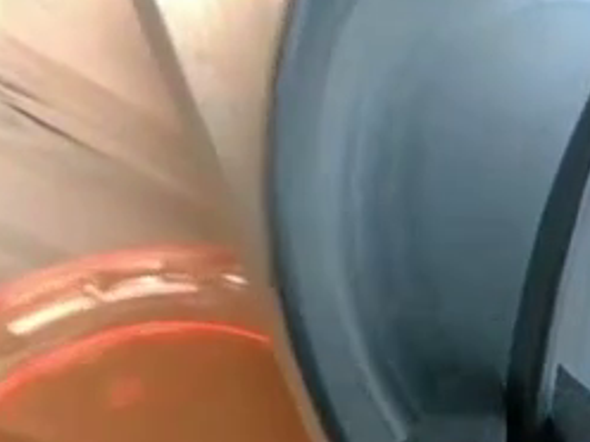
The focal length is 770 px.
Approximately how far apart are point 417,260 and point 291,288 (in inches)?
1.09

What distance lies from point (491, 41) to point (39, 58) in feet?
0.334

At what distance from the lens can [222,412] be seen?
0.641ft

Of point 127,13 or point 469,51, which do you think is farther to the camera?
point 127,13

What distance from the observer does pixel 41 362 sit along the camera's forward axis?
0.597ft

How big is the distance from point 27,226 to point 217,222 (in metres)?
0.043

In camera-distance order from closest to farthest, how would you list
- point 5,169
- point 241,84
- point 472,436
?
point 472,436
point 241,84
point 5,169

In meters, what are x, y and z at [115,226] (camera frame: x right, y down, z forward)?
(-0.040, 0.002, 0.192)

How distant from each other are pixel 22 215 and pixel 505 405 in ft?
0.428

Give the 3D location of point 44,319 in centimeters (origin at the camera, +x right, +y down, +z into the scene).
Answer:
(-5.4, 2.2, 18.3)

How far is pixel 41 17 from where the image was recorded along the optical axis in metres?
0.191

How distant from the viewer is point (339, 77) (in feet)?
0.483

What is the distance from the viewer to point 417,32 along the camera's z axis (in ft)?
0.504

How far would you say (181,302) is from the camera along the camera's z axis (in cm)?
19.5

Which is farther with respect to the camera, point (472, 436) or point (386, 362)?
point (386, 362)

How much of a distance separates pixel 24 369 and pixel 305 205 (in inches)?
3.13

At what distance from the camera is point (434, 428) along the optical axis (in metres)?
0.079

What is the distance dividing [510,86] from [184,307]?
0.308 feet

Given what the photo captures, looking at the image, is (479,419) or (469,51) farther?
(469,51)

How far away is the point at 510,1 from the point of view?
0.525 ft

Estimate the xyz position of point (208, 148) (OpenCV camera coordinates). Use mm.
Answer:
(-16, -14, 159)

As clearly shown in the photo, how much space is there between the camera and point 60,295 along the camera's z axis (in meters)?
0.185

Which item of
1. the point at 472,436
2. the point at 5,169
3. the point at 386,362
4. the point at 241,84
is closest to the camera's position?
the point at 472,436
